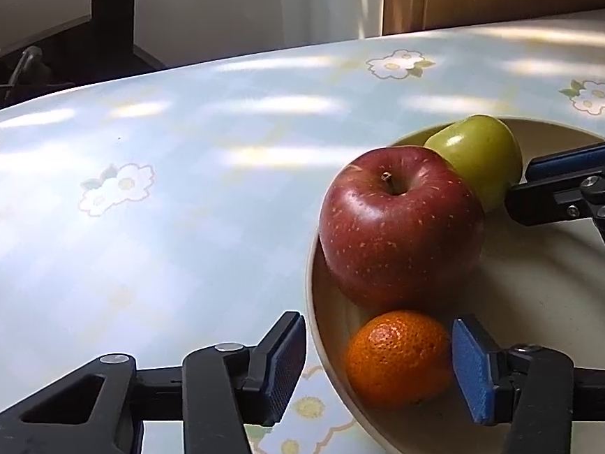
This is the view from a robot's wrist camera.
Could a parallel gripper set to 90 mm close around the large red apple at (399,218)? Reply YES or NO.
YES
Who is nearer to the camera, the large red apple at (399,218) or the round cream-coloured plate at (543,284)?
The large red apple
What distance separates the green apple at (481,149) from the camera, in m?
~0.225 m
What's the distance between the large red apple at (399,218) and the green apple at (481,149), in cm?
~6.8 cm
